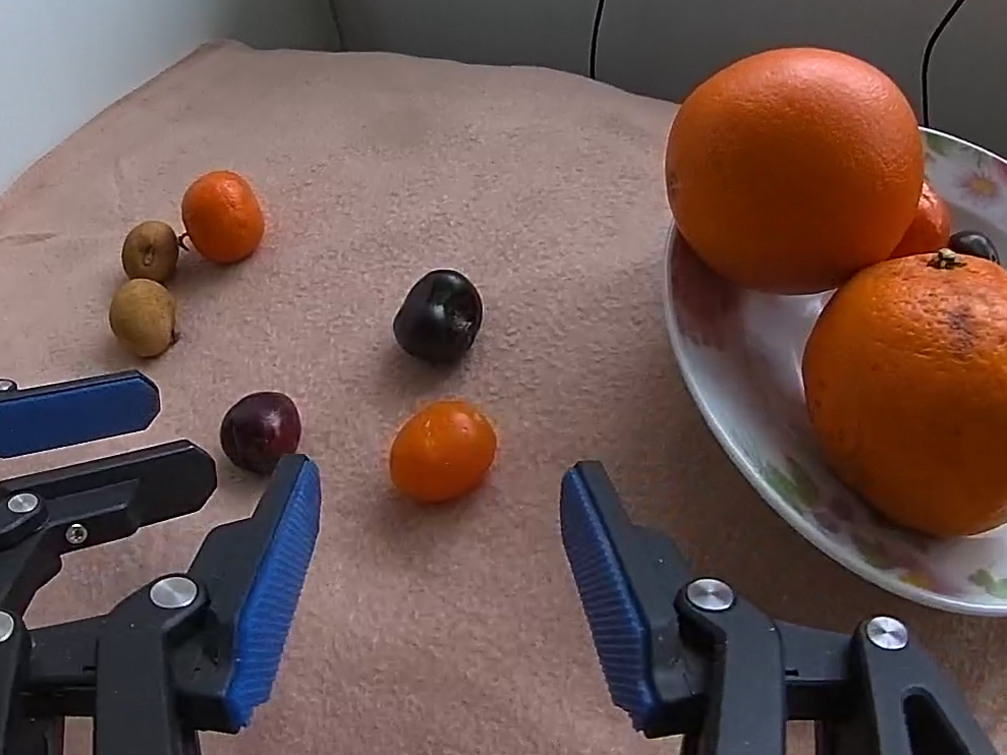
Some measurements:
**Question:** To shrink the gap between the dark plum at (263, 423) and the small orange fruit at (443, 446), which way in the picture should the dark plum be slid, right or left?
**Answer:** right

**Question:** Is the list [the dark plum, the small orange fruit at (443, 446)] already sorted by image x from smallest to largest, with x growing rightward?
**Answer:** yes

